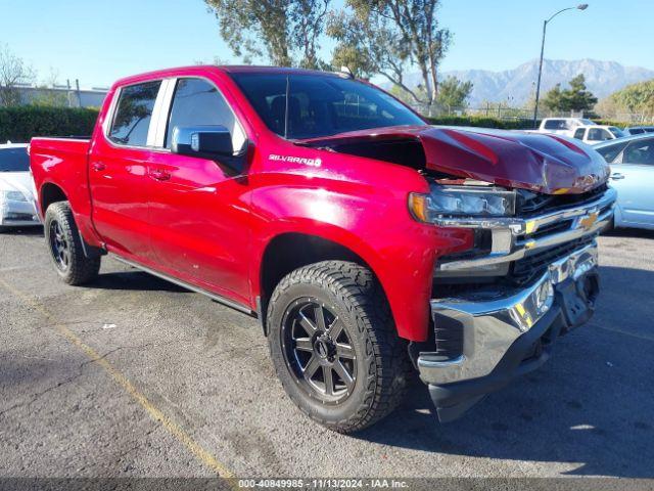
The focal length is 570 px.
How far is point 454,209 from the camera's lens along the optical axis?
249cm

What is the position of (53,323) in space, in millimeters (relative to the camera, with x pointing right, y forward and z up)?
(-2227, 4645, -637)

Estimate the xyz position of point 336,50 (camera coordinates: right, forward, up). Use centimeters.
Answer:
(72, 4222, 1442)

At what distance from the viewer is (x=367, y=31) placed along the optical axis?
40.8 meters

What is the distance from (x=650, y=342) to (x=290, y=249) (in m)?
2.77

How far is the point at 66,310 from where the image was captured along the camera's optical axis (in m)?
4.98

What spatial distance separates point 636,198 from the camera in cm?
748

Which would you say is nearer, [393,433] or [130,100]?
[393,433]

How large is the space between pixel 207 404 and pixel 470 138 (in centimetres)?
206

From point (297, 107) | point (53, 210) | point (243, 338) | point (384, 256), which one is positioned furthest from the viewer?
point (53, 210)

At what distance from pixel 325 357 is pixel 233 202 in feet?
3.46

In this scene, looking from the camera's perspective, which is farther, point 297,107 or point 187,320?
point 187,320

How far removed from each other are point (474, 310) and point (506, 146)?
846mm

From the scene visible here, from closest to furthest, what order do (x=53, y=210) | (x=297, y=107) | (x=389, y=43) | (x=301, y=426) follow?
(x=301, y=426), (x=297, y=107), (x=53, y=210), (x=389, y=43)

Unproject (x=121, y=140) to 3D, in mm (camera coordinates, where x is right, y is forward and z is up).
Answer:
(-1631, 4516, 830)

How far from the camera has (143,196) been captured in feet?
13.5

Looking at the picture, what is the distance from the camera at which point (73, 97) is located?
94.2 feet

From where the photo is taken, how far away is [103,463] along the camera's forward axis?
274 cm

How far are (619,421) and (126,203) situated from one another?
360cm

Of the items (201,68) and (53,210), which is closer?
(201,68)

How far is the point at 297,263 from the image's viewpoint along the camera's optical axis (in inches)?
133

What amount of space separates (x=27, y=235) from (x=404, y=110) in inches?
267

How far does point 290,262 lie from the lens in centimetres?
338
